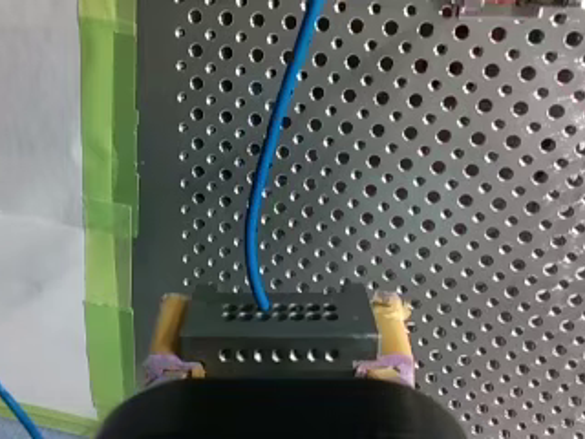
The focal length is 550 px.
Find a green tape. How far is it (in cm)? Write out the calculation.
Location: (108, 183)
Edge pixels: (85, 209), (136, 209)
Span in the image = 136 - 85 = 51 px
True span ~ 4.0 cm
Depth = focal length * true span / span in the image = 550 * 4.0 / 51 = 43.1 cm
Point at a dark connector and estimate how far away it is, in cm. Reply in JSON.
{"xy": [269, 352], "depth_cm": 9.3}
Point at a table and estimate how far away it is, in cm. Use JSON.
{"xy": [450, 227], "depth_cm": 35.7}
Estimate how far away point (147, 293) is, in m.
0.433
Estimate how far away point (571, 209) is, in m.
0.339
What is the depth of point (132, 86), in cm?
36.2
